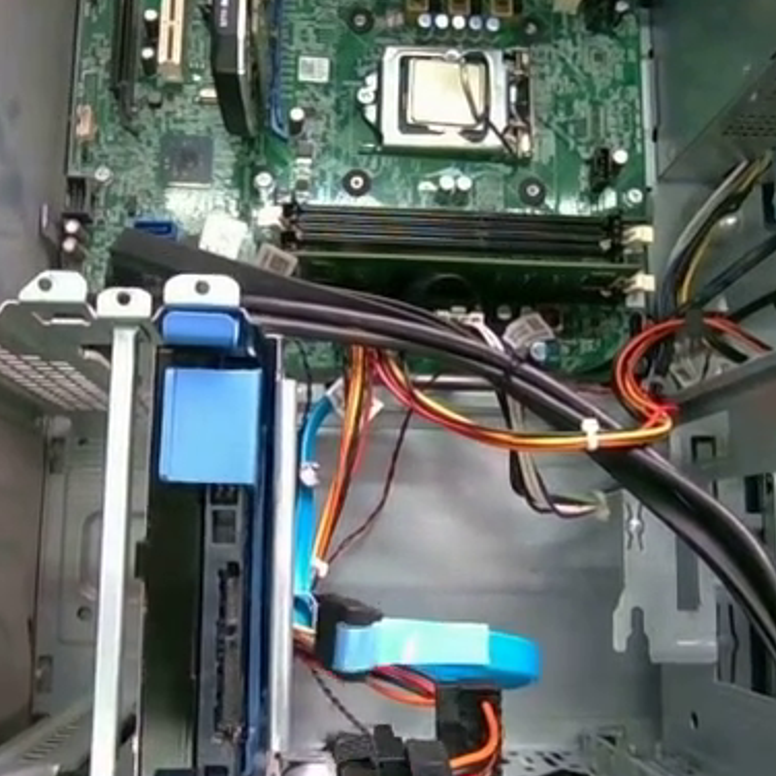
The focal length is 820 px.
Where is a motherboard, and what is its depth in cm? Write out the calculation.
Position in the image: (407, 120)
Endpoints: (69, 157), (644, 157)
Size in pixels = 644 - 69 = 575 px
Actual size ≈ 24.5 cm
Depth = focal length × actual size / size in pixels = 820 × 24.5 / 575 = 34.9 cm
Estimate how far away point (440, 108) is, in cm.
34.2
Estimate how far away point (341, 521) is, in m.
0.340
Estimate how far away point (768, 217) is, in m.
0.359
